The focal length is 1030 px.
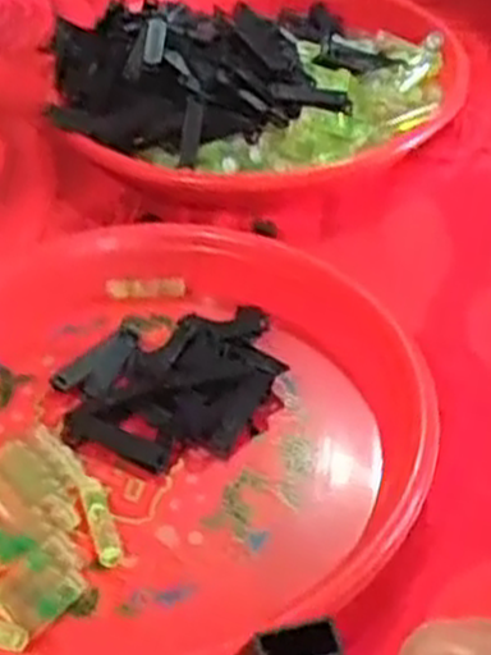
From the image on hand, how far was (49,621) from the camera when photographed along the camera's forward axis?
382 mm

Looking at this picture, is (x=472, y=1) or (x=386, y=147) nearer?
(x=386, y=147)

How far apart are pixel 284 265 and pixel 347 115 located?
129mm

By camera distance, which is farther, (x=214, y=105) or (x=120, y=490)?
(x=214, y=105)

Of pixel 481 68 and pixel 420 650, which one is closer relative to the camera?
pixel 420 650

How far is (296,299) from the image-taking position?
49.6 cm

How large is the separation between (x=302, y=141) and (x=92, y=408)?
0.663ft

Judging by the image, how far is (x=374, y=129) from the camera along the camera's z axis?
580 millimetres

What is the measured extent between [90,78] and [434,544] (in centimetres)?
36.3

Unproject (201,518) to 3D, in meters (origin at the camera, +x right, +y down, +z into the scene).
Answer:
(-0.018, 0.078, 0.417)

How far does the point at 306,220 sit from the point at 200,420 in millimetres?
159

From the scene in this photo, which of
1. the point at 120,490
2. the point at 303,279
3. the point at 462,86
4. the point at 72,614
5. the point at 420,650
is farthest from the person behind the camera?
the point at 462,86

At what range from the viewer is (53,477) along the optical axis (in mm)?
428

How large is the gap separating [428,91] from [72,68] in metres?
0.217

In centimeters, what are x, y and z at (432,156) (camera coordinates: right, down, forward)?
(10.6, -9.7, 59.6)

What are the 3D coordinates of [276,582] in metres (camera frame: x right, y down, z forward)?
(0.012, 0.096, 0.382)

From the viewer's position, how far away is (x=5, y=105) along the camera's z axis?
668 millimetres

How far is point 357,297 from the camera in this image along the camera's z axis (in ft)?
1.552

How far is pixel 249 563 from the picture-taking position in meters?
0.397

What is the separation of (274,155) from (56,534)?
10.09 inches

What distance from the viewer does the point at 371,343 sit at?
1.511 feet

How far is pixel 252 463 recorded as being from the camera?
434 mm

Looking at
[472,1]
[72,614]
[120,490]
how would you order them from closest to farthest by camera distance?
[72,614] < [120,490] < [472,1]
